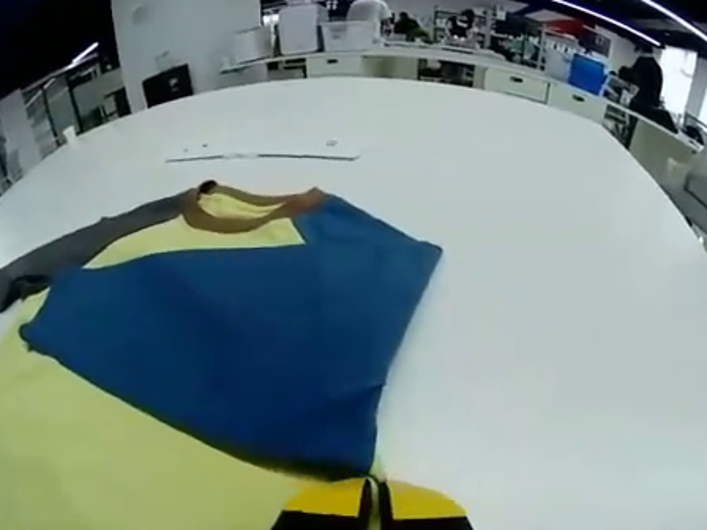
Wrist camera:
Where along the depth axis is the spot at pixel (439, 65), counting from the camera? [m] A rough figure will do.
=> The camera is 3.87 meters from the spot at pixel (439, 65).
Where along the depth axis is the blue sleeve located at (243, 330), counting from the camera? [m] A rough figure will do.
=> The camera is 0.16 meters from the blue sleeve located at (243, 330).
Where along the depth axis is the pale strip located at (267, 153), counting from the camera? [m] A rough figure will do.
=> The camera is 0.37 meters from the pale strip located at (267, 153).
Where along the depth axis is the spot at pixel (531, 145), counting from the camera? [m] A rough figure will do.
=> The camera is 0.39 meters from the spot at pixel (531, 145).
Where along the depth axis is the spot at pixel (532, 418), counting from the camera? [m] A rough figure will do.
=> The camera is 0.13 meters from the spot at pixel (532, 418).
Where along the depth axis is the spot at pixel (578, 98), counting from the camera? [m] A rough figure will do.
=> The camera is 1.57 meters from the spot at pixel (578, 98).
